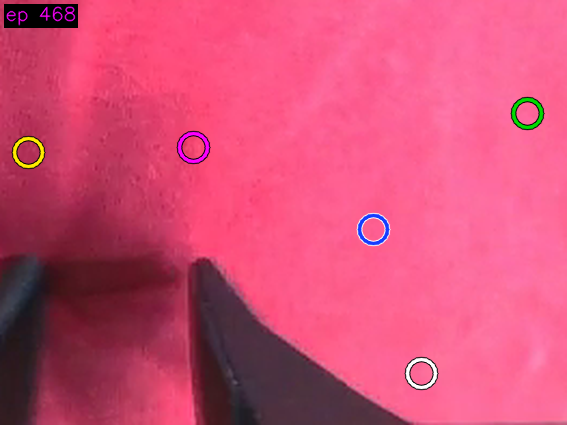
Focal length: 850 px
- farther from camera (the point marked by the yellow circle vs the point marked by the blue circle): The point marked by the blue circle
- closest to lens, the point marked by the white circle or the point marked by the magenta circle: The point marked by the magenta circle
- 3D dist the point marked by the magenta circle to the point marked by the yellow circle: 35 millimetres
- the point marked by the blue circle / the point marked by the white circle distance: 49 millimetres
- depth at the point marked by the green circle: 250 millimetres
